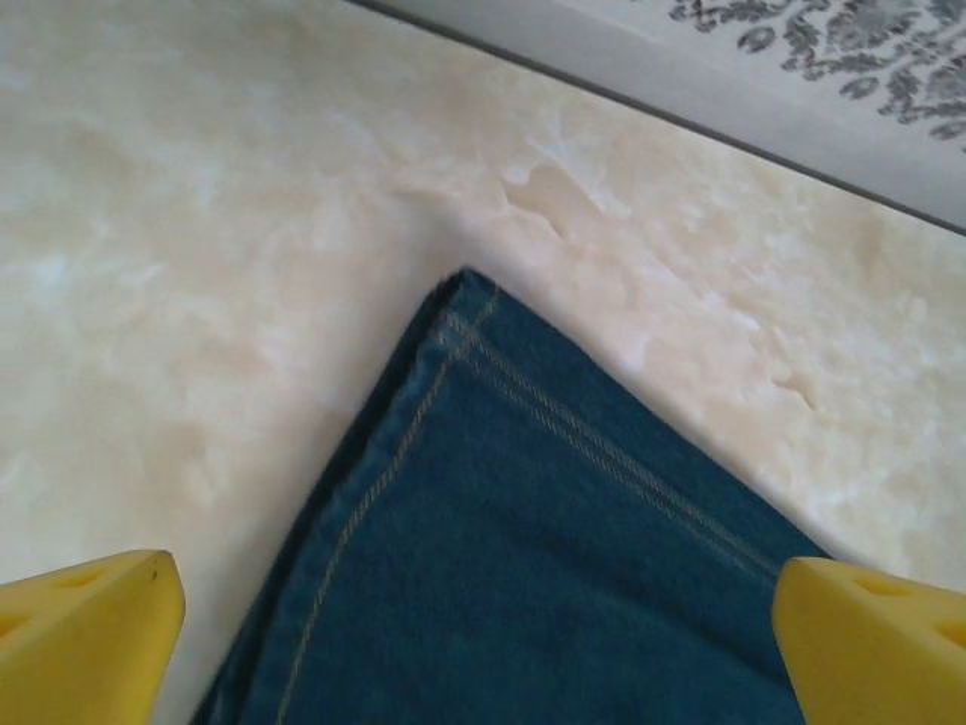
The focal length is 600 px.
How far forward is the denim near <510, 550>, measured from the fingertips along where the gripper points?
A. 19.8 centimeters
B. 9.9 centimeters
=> B.
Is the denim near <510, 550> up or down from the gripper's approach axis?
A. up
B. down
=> B.
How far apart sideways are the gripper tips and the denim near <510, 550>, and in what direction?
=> Right by 1.2 centimeters
